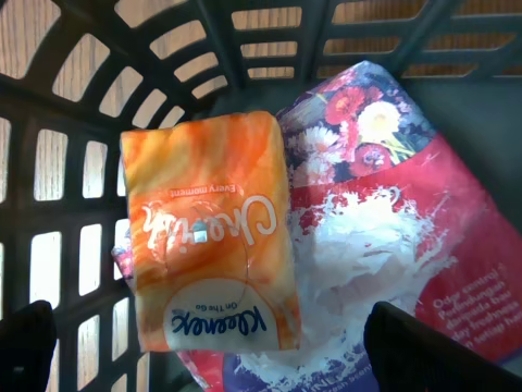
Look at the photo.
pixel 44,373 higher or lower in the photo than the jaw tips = lower
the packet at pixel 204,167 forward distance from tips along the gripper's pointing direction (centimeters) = 3.8
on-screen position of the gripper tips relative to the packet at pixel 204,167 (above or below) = below
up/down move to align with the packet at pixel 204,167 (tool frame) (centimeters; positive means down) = -3.0
